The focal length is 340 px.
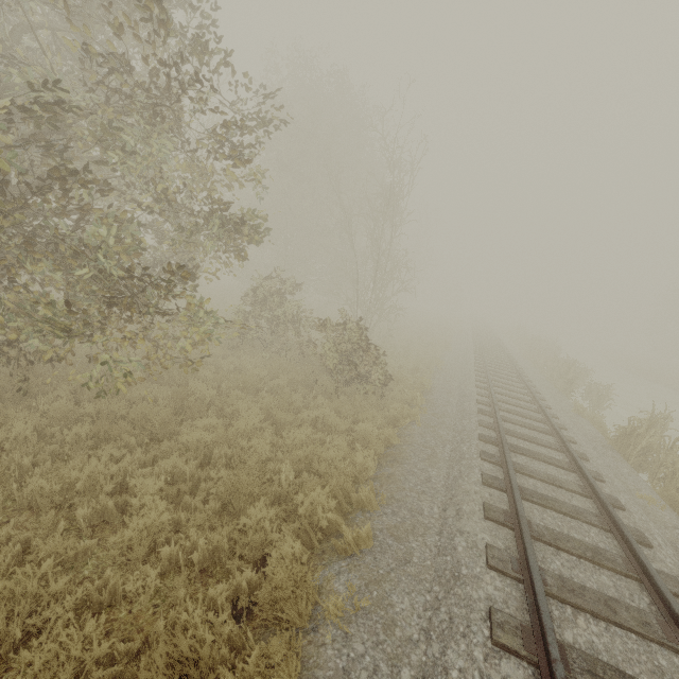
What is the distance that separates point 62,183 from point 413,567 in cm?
748

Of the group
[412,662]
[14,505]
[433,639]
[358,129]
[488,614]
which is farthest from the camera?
[358,129]

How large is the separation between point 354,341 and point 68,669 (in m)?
7.69

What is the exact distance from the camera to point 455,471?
6.41 metres

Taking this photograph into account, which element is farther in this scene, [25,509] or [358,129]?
[358,129]

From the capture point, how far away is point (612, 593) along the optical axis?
13.6 feet

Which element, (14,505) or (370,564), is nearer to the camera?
(370,564)

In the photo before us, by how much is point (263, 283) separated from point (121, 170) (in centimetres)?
646

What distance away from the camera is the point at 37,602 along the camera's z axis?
10.4 ft

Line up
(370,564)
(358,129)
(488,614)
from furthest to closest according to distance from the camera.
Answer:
1. (358,129)
2. (370,564)
3. (488,614)

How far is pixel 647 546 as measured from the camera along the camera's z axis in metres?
5.21

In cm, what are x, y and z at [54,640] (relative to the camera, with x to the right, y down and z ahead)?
(-248, 262, 296)

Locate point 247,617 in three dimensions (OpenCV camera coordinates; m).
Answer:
(-1.00, 3.03, 3.70)

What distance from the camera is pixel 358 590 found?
369 centimetres

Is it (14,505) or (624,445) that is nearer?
(14,505)

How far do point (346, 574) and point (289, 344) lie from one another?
10498 millimetres

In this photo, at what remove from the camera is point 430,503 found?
213 inches

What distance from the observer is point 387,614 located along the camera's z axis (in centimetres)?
346

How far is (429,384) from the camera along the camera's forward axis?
12.5 meters

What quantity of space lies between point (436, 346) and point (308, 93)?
20.3 meters

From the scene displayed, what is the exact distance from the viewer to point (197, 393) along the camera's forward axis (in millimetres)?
7504

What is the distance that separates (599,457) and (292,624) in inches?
355

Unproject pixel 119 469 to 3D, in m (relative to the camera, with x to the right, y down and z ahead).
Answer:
(-3.33, 1.97, 5.14)
